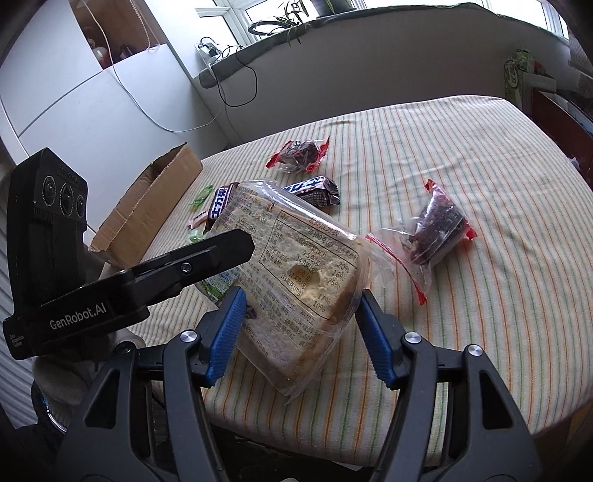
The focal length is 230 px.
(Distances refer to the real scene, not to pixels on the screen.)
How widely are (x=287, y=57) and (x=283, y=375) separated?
2.534 ft

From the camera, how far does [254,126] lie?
30.43 inches

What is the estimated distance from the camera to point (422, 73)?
499 mm

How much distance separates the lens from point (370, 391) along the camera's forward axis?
4.15 inches

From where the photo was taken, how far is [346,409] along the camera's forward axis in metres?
0.103

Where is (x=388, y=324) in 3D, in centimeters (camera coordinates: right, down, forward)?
(3.6, 3.6, 8.1)

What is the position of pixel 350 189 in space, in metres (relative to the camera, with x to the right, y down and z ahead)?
(0.052, -0.045, 0.221)

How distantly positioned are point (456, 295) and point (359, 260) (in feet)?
0.282

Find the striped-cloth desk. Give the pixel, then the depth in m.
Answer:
[463, 167], 0.178 m

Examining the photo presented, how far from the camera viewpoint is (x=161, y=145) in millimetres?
564

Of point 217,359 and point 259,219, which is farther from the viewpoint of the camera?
point 259,219

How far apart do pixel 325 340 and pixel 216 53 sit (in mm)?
1003

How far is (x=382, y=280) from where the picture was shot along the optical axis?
14.6 centimetres

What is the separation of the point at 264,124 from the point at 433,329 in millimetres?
819

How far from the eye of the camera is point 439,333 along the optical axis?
110 mm

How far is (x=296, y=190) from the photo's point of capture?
0.220 m

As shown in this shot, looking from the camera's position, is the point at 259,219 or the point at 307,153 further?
the point at 307,153

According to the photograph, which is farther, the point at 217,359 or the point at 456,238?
the point at 456,238
